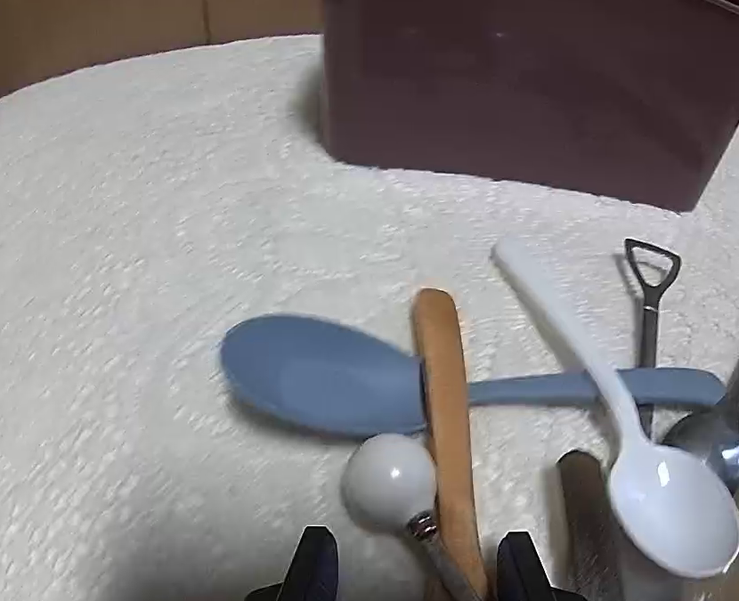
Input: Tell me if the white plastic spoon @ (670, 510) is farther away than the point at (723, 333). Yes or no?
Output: No.
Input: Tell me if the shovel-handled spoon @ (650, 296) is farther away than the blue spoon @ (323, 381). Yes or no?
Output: Yes.
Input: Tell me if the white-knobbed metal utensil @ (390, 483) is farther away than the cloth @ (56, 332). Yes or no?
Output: No.
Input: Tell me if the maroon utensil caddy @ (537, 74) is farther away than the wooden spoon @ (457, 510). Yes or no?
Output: Yes.
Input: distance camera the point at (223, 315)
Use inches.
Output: Approx. 6.7 inches.
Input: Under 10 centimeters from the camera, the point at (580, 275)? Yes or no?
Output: No.
